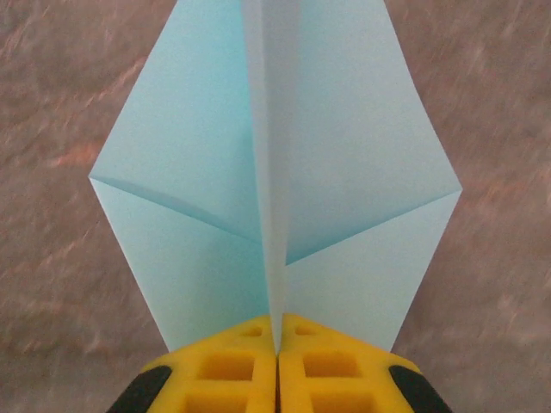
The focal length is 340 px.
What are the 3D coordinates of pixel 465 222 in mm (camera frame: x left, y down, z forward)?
(-75, 8, 135)

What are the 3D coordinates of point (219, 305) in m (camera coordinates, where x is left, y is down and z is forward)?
(0.015, 0.026, 0.086)

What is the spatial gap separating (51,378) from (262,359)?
172mm

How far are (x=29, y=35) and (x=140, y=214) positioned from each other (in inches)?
7.65

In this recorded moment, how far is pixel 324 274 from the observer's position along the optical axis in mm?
89

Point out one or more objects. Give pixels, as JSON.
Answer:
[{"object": "light turquoise paper plane", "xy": [275, 172]}]

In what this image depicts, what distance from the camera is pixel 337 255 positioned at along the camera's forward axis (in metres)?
0.088

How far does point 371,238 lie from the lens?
3.41 inches

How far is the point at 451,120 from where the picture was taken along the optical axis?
14.0 centimetres

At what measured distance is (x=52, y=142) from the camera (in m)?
0.191

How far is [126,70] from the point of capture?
0.183 m

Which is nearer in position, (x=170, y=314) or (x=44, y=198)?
(x=170, y=314)

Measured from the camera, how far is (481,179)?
0.443ft

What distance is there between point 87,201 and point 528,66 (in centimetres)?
21.6

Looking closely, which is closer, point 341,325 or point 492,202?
point 341,325

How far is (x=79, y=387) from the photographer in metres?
0.171

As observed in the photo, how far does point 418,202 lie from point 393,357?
3.8 cm

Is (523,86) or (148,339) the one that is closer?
(523,86)
